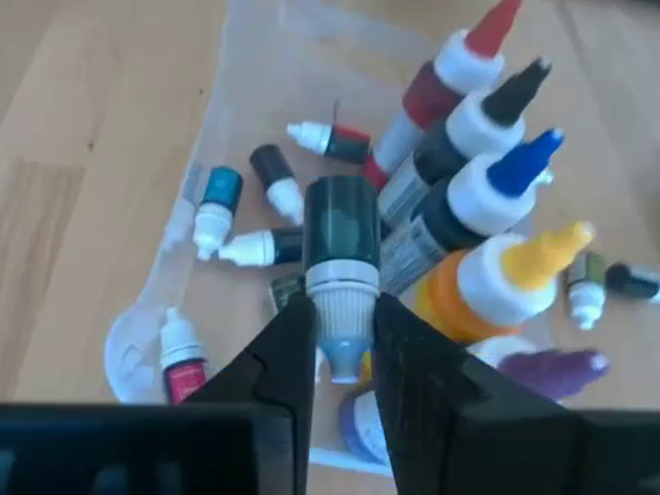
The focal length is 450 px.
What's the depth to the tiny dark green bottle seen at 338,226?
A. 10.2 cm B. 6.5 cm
A

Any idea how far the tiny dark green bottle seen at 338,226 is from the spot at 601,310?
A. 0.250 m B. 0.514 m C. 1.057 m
A

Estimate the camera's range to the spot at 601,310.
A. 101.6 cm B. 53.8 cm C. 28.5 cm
C

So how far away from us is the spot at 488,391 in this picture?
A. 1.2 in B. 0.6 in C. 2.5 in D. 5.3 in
C

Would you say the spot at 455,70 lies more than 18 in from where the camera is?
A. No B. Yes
A

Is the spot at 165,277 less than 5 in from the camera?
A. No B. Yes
A

